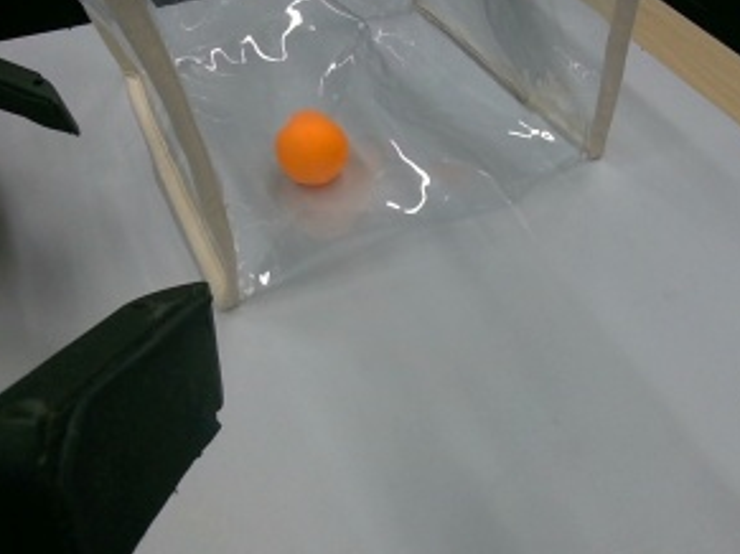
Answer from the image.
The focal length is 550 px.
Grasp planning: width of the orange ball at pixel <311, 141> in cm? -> 3.9 centimetres
